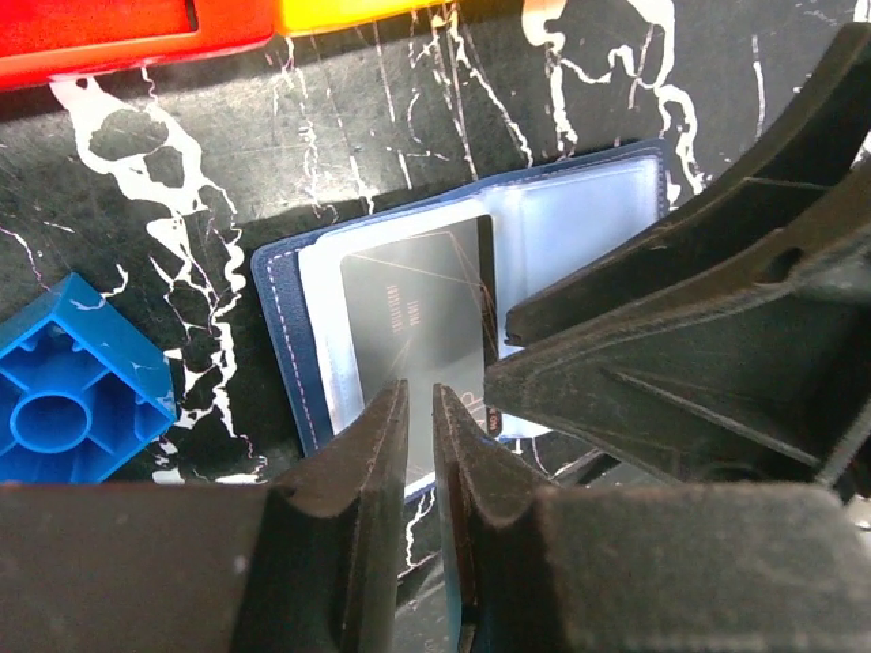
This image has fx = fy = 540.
**Question:** In a horizontally flipped copy of this photo, which side of the dark credit card at pixel (410, 320) would the blue toy brick at pixel (68, 388) be on: left or right?
**Answer:** right

**Question:** Compared with the dark credit card at pixel (410, 320), which side edge of the frame is the blue toy brick at pixel (68, 388) farther from, left or right?
**Answer:** right

